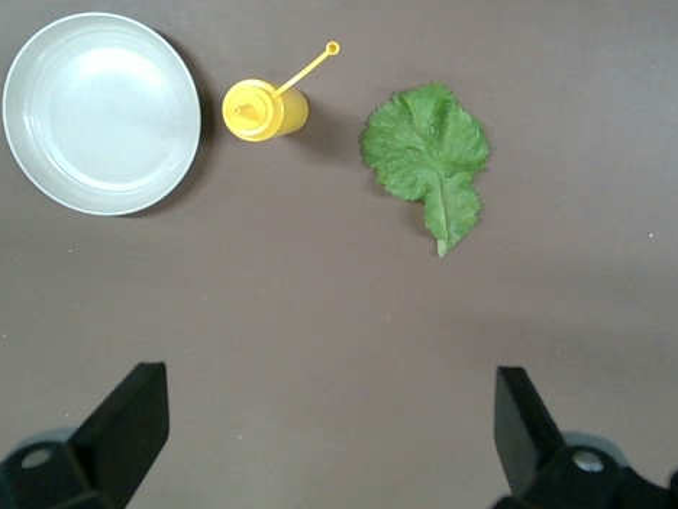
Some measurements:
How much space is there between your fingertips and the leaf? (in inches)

15.6

